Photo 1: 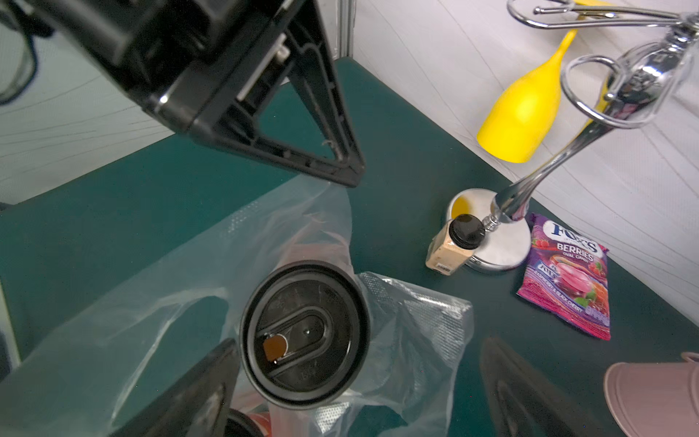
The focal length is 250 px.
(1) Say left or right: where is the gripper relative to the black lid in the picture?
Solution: Left
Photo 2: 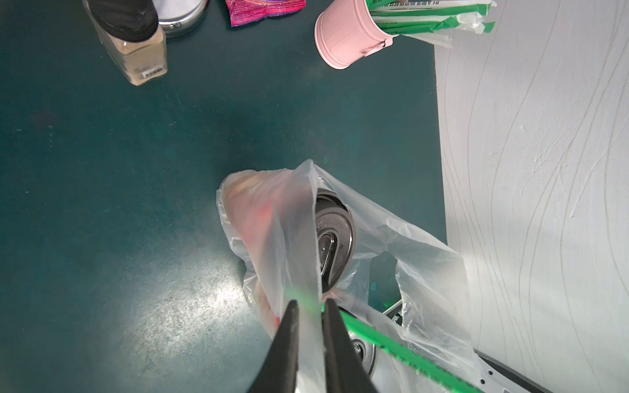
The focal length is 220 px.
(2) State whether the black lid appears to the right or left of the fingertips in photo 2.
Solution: Left
